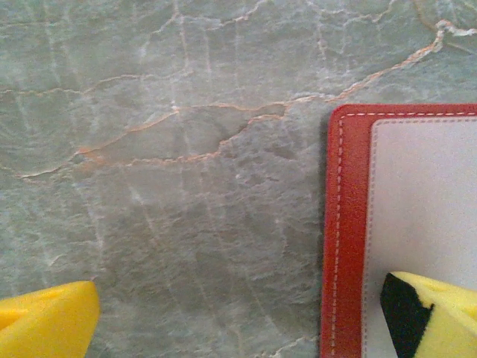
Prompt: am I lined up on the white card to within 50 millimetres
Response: No

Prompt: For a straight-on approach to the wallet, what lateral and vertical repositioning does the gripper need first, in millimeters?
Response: 54 millimetres to the right, 21 millimetres up

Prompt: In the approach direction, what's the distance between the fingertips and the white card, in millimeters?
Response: Approximately 12 millimetres

